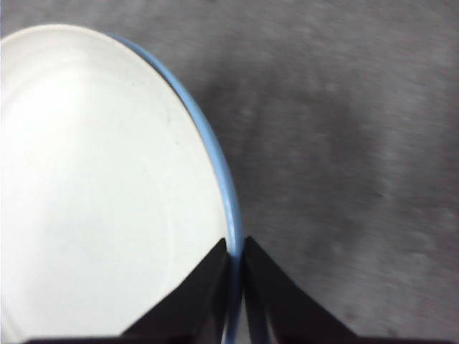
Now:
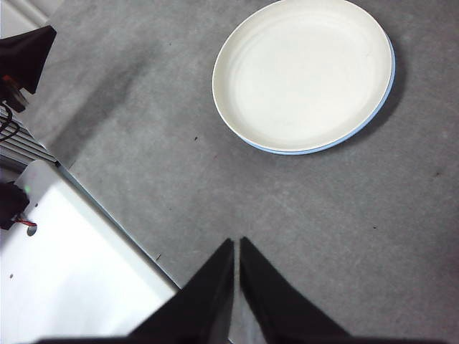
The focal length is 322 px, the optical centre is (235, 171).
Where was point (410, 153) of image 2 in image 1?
hidden
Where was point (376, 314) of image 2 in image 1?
out of view
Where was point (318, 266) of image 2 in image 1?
out of view
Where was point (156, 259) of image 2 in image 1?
out of view
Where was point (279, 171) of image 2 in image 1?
out of view
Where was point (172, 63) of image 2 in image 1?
out of view
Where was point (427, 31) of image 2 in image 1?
[271, 96]
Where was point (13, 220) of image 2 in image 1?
out of view
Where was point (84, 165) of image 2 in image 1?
out of view
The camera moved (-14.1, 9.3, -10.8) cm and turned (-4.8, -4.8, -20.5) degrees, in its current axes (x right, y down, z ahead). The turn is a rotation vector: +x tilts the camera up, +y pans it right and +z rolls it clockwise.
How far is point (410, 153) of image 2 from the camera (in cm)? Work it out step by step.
In image 1: hidden, so can't triangulate
Depth ≈ 32.5 cm
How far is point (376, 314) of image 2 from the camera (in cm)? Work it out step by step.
In image 1: out of view, so can't triangulate
Depth ≈ 29.2 cm
